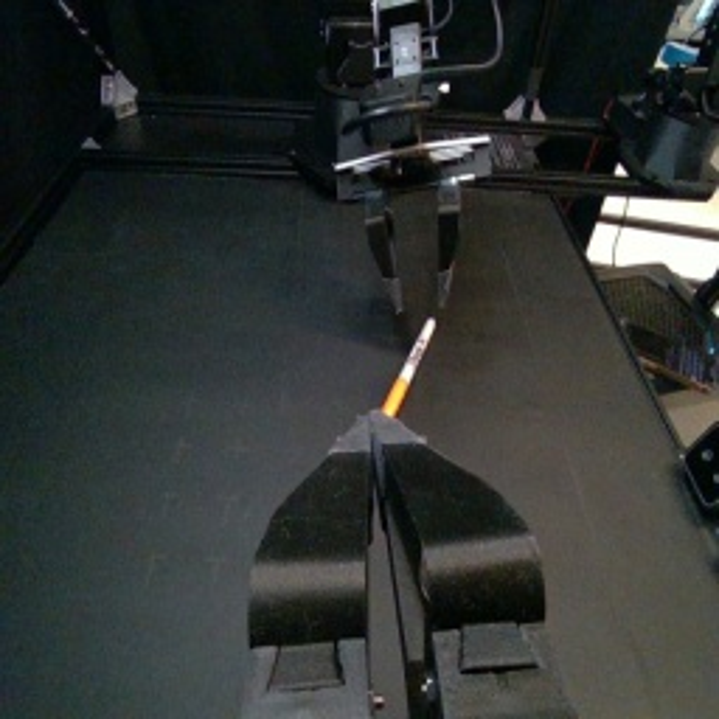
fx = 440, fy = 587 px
Q: Not the pixel distance, the real one: how far is pixel (x=68, y=119) from pixel (x=512, y=276)?
A) 1.137 meters B) 3.370 meters C) 0.660 meters D) 1.957 meters
A: C
Q: please estimate depth for pixel (x=512, y=276)
A) 0.989 meters B) 0.331 meters C) 0.192 meters D) 0.572 meters
A: D
Q: Estimate depth: pixel (x=116, y=638).
A) 0.303 meters B) 0.493 meters
A: A
Q: Which one is less deep in the scene, pixel (x=425, y=256) or pixel (x=127, y=313)?
A) pixel (x=127, y=313) B) pixel (x=425, y=256)
A: A
